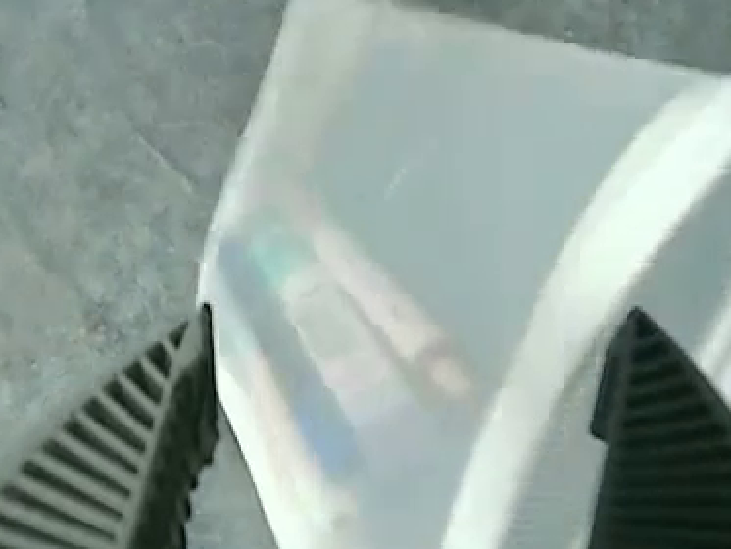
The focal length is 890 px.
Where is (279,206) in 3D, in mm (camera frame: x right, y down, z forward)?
(-27, -21, 274)

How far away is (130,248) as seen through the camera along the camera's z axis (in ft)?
0.956

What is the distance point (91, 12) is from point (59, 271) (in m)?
0.088

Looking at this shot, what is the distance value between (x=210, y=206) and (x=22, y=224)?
0.211 ft

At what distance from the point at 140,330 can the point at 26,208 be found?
0.185 ft

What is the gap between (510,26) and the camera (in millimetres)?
290

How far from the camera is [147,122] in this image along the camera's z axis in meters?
0.289

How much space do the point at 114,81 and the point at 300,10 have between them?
0.218ft

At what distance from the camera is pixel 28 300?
292 mm

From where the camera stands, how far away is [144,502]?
94 mm

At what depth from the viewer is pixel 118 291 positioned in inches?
11.50

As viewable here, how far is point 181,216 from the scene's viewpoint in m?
0.291

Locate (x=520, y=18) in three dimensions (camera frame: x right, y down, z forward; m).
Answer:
(0.050, -0.083, 0.290)

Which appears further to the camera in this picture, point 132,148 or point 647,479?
point 132,148

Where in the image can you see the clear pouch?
[471,195]

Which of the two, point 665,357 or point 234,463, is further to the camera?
point 234,463

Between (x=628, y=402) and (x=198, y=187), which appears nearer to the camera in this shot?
(x=628, y=402)

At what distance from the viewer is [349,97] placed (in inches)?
10.88
